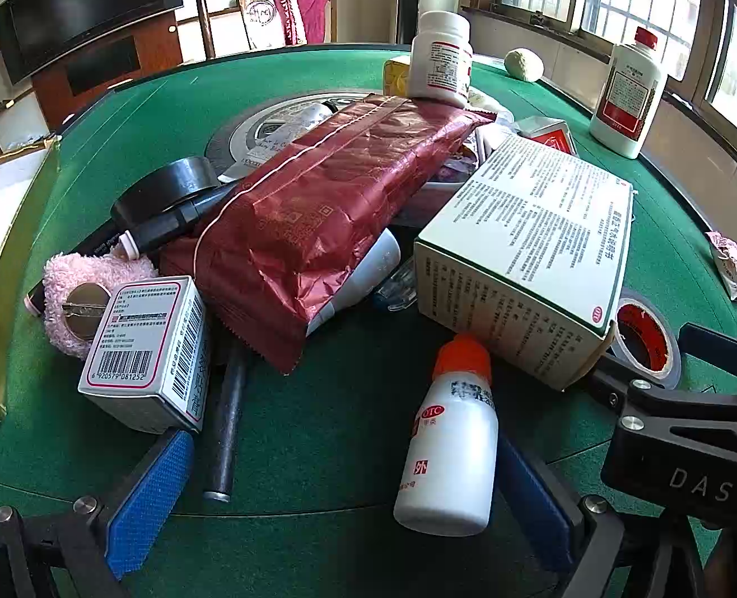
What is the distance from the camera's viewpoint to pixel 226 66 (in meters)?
0.428

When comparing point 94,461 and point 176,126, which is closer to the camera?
point 94,461

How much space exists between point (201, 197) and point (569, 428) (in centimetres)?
18.6

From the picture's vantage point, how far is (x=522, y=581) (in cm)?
7.8

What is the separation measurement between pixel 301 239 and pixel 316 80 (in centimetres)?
34.4

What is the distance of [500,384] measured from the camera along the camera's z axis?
124 mm

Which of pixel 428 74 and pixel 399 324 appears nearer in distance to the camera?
pixel 399 324

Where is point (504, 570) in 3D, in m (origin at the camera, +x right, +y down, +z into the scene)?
(0.049, 0.088, 0.081)

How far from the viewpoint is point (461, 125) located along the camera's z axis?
154 millimetres

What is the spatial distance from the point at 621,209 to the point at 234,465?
7.03 inches

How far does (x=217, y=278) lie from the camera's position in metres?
0.113

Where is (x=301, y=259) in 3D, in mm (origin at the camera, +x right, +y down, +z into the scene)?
(-21, -13, 106)

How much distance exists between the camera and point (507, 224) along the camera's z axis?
113 millimetres

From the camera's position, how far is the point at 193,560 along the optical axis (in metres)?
0.076

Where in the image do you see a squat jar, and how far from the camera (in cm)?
[441, 58], 15.4 cm

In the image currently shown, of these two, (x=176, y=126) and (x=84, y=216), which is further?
(x=176, y=126)

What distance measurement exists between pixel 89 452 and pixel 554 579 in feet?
0.605

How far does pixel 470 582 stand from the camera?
7.9 centimetres
